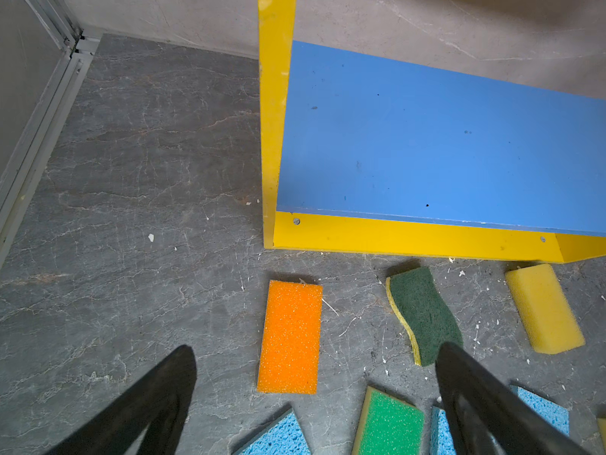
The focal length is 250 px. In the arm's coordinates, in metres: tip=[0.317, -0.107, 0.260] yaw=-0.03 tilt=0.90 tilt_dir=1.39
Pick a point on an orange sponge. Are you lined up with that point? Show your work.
Orange sponge: pixel (291, 335)
Spot straight below the gripper: (282, 346)
Offset right in the image ≈ 0.011 m
Offset up in the image ≈ 0.010 m
Image right, in the arm's axes = (cos(yaw), sin(yaw)) = (cos(-0.03), sin(-0.03)) = (1.000, -0.030)
Image up, in the arm's axes = (-sin(yaw), cos(yaw)) = (0.030, 1.000)
Move = offset right · image right + offset up · image up = 0.011 · (1.000, -0.030) + 0.010 · (0.030, 1.000) = (0.011, 0.010) m
Goal = tip + move = (0.317, -0.107) + (0.011, 0.010) = (0.328, -0.097) m
Distance to move = √(0.011² + 0.010²) = 0.015 m
Lined up (within 0.02 m)? 0.015 < 0.02, so yes
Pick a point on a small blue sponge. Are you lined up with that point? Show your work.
Small blue sponge: pixel (281, 438)
Spot straight below the gripper: (282, 346)
Offset right in the image ≈ 0.005 m
Offset up in the image ≈ -0.086 m
Image right, in the arm's axes = (cos(yaw), sin(yaw)) = (cos(-0.03), sin(-0.03)) = (1.000, -0.030)
Image up, in the arm's axes = (-sin(yaw), cos(yaw)) = (0.030, 1.000)
Move = offset right · image right + offset up · image up = 0.005 · (1.000, -0.030) + (-0.086) · (0.030, 1.000) = (0.002, -0.086) m
Goal = tip + move = (0.317, -0.107) + (0.002, -0.086) = (0.319, -0.193) m
Distance to move = √(0.002² + (-0.086)²) = 0.086 m
Lined up (within 0.02 m)? 0.086 ≥ 0.02, so no
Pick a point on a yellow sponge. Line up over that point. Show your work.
Yellow sponge: pixel (546, 315)
Spot straight below the gripper: (282, 346)
Offset right in the image ≈ 0.380 m
Offset up in the image ≈ 0.034 m
Image right, in the arm's axes = (cos(yaw), sin(yaw)) = (cos(-0.03), sin(-0.03)) = (1.000, -0.030)
Image up, in the arm's axes = (-sin(yaw), cos(yaw)) = (0.030, 1.000)
Move = offset right · image right + offset up · image up = 0.380 · (1.000, -0.030) + 0.034 · (0.030, 1.000) = (0.381, 0.023) m
Goal = tip + move = (0.317, -0.107) + (0.381, 0.023) = (0.698, -0.084) m
Distance to move = √(0.381² + 0.023²) = 0.382 m
Lined up before the move (within 0.02 m)? 0.382 ≥ 0.02, so no
